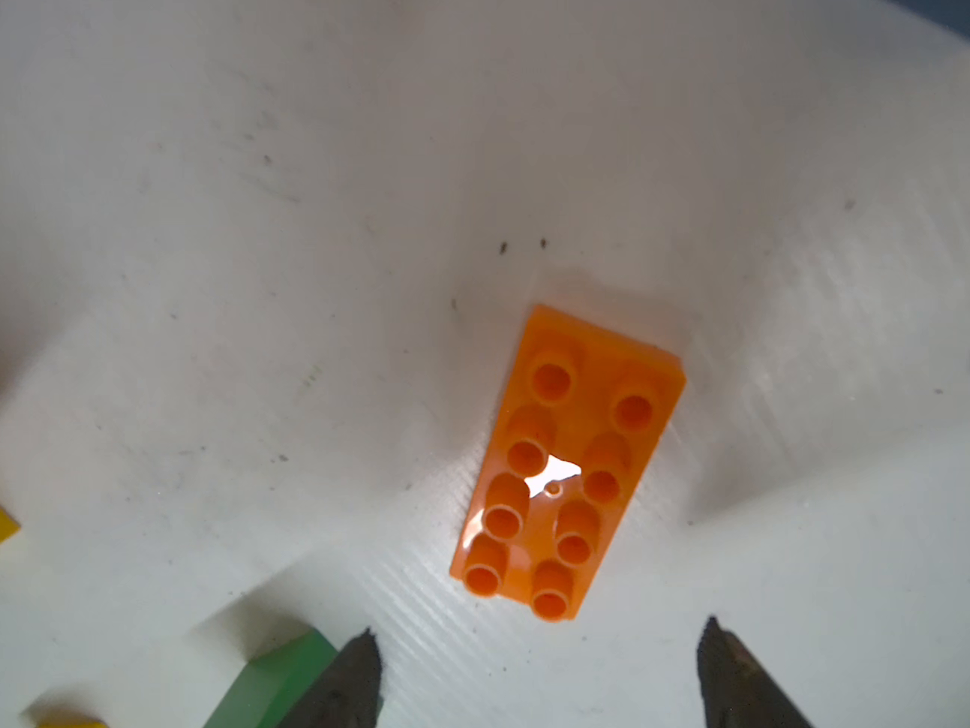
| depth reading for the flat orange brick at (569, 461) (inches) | 4.3 |
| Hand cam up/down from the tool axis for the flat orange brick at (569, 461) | up |
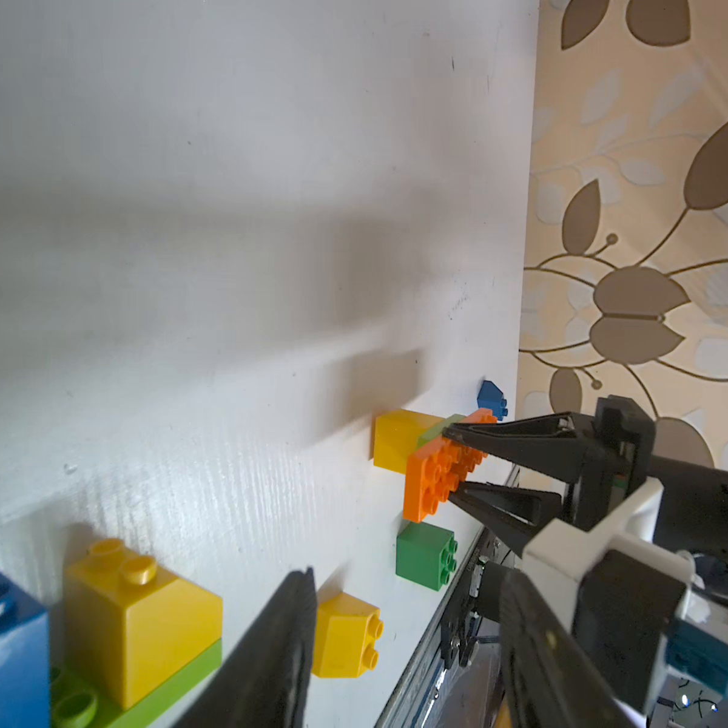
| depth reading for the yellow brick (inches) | 4.3 |
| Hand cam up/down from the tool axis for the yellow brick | down |
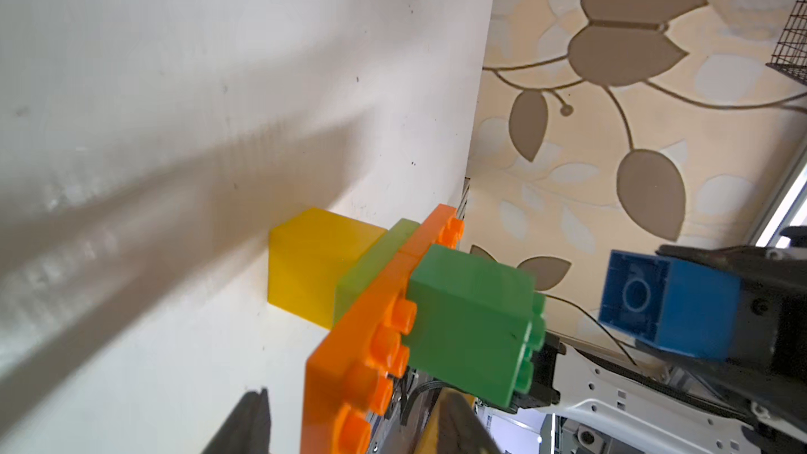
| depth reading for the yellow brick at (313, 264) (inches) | 5.6 |
